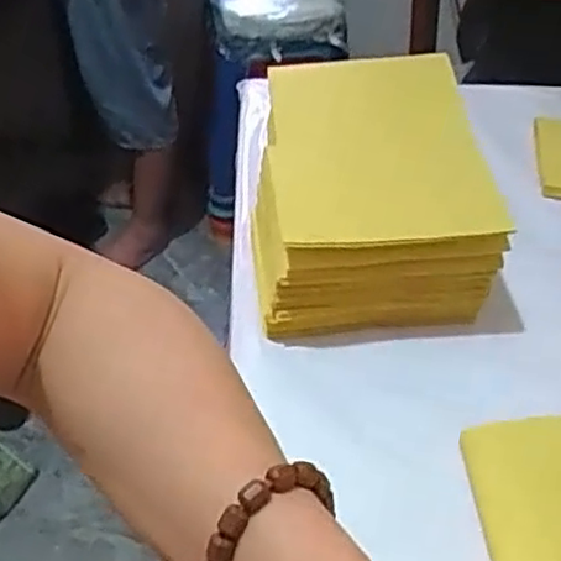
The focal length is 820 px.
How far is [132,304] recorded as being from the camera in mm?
312

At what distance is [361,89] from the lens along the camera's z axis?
70.4 cm

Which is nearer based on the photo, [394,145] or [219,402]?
[219,402]

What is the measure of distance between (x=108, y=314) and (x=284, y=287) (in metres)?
0.268

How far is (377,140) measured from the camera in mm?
665

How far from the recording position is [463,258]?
56.8 cm

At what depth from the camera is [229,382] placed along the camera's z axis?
11.60 inches

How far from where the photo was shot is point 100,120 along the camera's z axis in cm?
188.4

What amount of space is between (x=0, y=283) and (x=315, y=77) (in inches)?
19.18

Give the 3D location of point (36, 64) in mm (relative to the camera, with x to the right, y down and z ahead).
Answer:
(-537, -474, 1857)

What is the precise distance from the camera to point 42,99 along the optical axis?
6.323 feet

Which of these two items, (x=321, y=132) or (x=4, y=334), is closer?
(x=4, y=334)

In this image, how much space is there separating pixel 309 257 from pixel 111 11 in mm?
1210

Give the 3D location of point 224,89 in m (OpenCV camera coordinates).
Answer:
(-0.126, -0.428, 1.878)

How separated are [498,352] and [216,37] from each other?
1.366m

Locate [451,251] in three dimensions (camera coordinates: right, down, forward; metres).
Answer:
(0.117, -0.020, 0.560)

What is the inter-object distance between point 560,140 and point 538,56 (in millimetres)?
371

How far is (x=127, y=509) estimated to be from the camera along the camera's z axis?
283 millimetres

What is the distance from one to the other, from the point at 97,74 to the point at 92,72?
11mm

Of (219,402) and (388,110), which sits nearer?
(219,402)

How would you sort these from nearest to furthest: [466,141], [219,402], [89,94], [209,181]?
[219,402], [466,141], [89,94], [209,181]

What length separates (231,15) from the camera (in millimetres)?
1775

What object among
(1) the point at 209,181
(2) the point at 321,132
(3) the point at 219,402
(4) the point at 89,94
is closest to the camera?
(3) the point at 219,402
